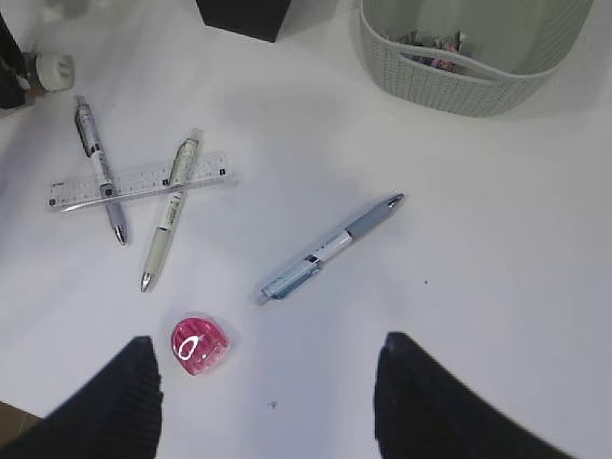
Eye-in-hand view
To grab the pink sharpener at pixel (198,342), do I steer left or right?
left
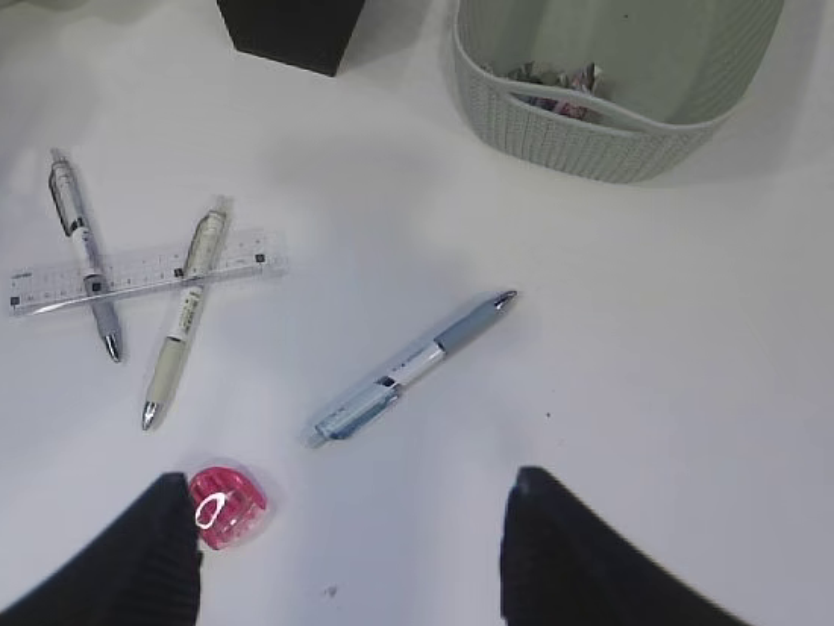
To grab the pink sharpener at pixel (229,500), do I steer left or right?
left
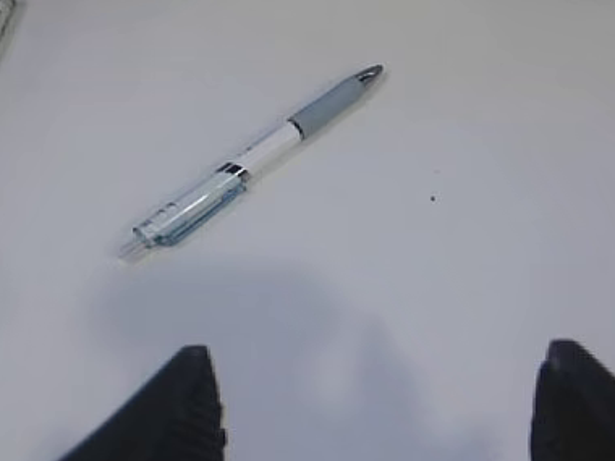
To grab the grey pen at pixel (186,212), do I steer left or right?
left
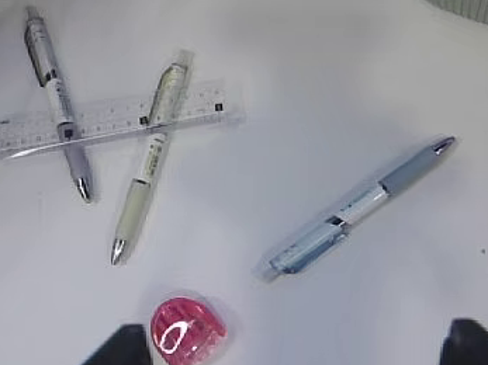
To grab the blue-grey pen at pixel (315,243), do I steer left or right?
right
